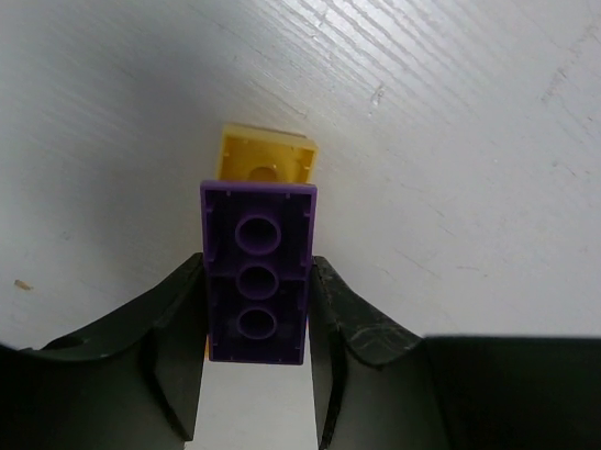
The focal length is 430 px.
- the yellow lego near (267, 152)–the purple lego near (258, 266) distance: 4.3 cm
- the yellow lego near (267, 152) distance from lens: 14.9 cm
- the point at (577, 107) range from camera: 16.5 cm
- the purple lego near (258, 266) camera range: 12.8 cm
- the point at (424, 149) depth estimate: 16.3 cm
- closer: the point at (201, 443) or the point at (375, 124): the point at (375, 124)
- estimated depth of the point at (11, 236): 15.5 cm
